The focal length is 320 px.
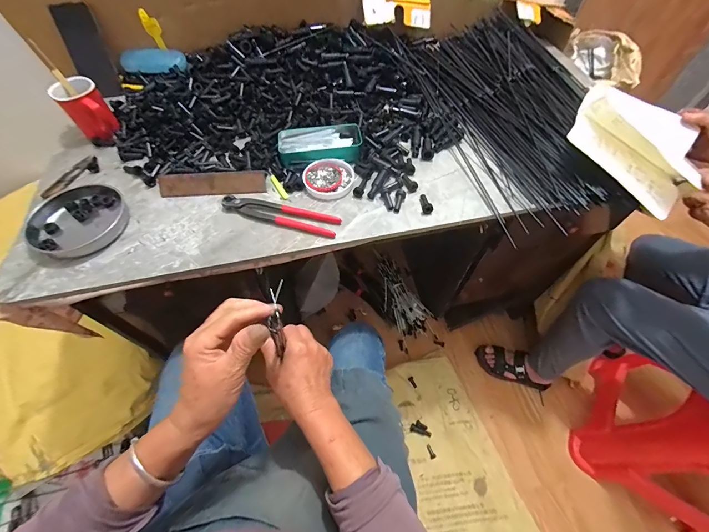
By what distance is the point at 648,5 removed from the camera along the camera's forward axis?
1.539 meters

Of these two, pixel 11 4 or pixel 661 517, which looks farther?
pixel 661 517

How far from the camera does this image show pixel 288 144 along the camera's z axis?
0.615 m

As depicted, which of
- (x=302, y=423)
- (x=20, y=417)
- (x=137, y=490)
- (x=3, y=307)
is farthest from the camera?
(x=20, y=417)

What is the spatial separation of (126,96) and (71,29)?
8.37 inches

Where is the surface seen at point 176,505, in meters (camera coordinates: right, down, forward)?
(-0.240, 0.322, 0.431)

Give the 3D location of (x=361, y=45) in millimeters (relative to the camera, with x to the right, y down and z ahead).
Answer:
(18, -528, 766)

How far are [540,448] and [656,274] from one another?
660 mm

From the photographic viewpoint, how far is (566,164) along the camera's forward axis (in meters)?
0.563

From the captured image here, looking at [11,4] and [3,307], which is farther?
[11,4]

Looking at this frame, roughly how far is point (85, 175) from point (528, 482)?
1466 mm

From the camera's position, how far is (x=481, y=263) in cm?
97.9

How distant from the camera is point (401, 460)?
0.543m

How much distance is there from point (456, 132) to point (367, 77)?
24.5 cm

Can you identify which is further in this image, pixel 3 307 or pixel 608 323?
pixel 608 323

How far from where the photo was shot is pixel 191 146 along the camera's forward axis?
0.633 meters

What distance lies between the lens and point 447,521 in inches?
37.84

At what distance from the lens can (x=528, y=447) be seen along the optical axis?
3.559ft

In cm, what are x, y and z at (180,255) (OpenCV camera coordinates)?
(-27.5, -1.6, 50.5)

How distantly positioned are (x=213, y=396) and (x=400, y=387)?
97.8cm

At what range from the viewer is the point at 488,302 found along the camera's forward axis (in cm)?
111.2

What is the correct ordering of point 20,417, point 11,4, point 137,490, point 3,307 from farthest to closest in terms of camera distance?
point 20,417 > point 11,4 > point 3,307 > point 137,490

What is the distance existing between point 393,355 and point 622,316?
73.0 centimetres
